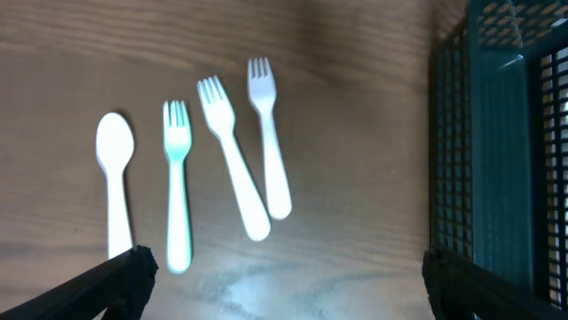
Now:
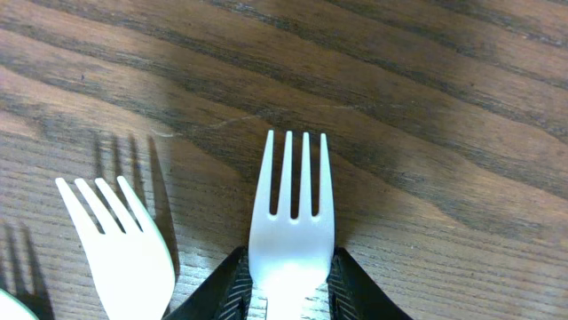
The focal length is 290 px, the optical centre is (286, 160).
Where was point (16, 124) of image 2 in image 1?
[187, 70]
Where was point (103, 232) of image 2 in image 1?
[209, 103]
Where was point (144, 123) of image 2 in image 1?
[223, 65]
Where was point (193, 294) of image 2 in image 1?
on the gripper
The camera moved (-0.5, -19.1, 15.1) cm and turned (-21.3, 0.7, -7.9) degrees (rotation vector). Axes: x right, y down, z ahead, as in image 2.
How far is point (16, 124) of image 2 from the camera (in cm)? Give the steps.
Match in image 1: (187, 70)
Lens distortion: small
With the camera's turn undone = (187, 70) rotated by (21.3, -0.7, 7.9) degrees = (185, -90)
Disparity in y = -90 - 124 = -214 px
Pixels from centre = -90 - 160 = -250 px
Depth = (focal length * move down - pixels from centre * move ahead) / disparity = (290 * (-19.1) - (-250) * 15.1) / (-214) = (-5539 - (-3775)) / (-214) = -1764 / (-214) = 8.2 cm
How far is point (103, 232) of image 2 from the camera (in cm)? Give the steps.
Match in image 1: (209, 103)
Lens distortion: small
With the camera's turn undone = (209, 103) rotated by (21.3, -0.7, 7.9) degrees = (210, -37)
Disparity in y = -37 - 232 = -269 px
Pixels from centre = -37 - 160 = -197 px
Depth = (focal length * move down - pixels from centre * move ahead) / disparity = (290 * (-19.1) - (-197) * 15.1) / (-269) = (-5539 - (-2974.7)) / (-269) = -2564.3 / (-269) = 9.5 cm
